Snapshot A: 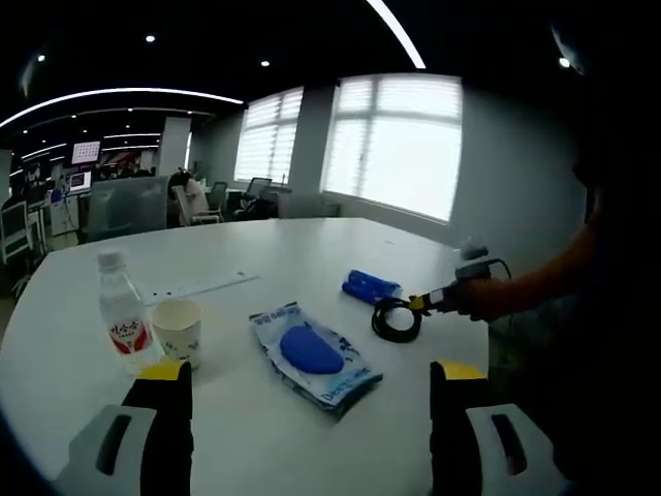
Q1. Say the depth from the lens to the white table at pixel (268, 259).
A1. approx. 629 millimetres

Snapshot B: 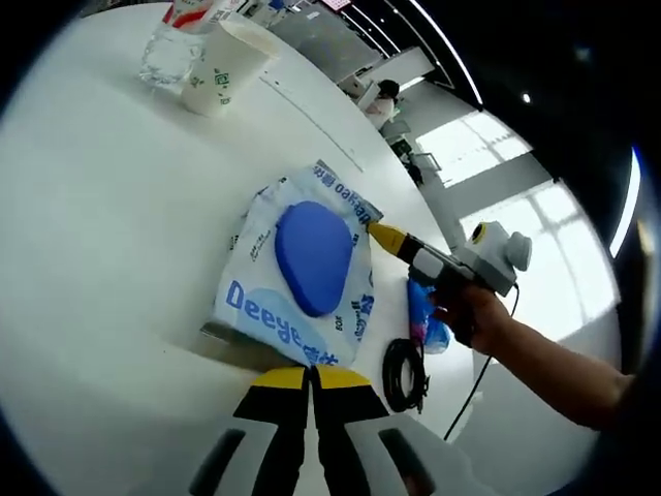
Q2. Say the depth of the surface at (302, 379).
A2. approx. 89 millimetres

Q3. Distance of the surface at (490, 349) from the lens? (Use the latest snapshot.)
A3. approx. 181 millimetres

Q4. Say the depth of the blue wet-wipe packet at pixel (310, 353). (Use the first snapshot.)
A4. approx. 295 millimetres

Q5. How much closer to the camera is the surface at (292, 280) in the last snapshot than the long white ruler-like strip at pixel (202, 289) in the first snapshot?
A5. 282 millimetres

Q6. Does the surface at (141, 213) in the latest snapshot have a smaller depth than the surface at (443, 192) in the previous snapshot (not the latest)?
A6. yes

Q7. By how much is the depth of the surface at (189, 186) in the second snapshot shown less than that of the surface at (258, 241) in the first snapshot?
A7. 641 millimetres

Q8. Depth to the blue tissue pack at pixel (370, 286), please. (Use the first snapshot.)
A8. approx. 501 millimetres

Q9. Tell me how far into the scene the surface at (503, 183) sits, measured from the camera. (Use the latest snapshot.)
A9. approx. 1964 millimetres

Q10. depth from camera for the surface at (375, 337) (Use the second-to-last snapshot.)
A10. approx. 362 millimetres

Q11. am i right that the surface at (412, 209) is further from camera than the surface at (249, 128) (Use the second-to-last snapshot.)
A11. no

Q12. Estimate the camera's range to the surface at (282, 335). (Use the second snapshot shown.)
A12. approx. 115 millimetres

